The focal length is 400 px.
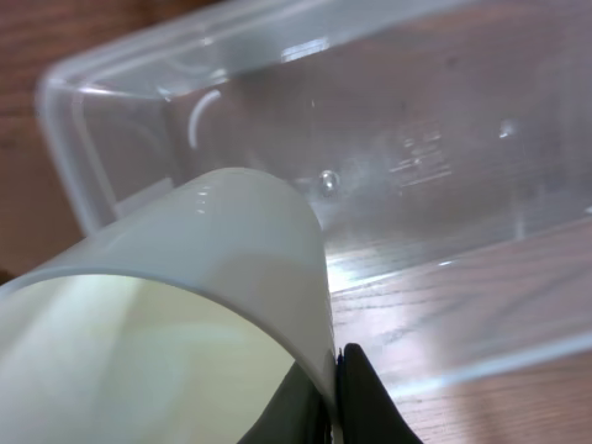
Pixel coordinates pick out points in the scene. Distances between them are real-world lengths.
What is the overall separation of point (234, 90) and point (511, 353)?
0.274 meters

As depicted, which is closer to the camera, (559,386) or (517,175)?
(517,175)

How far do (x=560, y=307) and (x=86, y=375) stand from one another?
0.998ft

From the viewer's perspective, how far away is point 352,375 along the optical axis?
0.076 m

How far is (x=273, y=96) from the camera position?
24.2cm

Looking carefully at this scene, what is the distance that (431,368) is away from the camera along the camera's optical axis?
300mm

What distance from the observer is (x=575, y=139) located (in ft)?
0.790

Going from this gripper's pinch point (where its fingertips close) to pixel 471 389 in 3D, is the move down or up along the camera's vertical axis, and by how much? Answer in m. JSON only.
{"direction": "down", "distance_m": 0.098}

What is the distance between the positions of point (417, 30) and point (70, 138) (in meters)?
0.219

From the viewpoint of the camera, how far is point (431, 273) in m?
0.274

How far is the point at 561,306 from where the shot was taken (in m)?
0.279

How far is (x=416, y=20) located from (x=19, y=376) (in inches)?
9.39

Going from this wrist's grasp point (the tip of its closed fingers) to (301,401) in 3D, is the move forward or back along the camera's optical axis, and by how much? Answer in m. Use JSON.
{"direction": "back", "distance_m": 0.027}

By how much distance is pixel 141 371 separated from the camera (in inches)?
4.54

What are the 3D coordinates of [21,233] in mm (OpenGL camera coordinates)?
(-182, -8, -278)

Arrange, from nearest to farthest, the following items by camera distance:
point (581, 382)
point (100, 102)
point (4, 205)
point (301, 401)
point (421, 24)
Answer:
point (301, 401) < point (421, 24) < point (100, 102) < point (4, 205) < point (581, 382)

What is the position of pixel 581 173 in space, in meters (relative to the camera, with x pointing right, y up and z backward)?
(0.187, 0.032, -0.247)

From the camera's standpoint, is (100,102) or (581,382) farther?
(581,382)

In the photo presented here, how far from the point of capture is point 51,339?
98 mm

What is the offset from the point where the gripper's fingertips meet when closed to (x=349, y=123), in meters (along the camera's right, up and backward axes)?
(0.027, 0.094, -0.149)

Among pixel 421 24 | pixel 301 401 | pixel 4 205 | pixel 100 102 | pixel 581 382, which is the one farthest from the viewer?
pixel 581 382

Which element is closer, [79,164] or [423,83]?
[423,83]

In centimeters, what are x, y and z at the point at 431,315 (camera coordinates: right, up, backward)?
(9.8, -6.8, -28.5)

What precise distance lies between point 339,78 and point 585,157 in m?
0.167

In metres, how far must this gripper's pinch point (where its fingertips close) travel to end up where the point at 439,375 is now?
0.247

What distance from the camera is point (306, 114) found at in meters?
0.244

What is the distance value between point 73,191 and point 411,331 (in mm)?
250
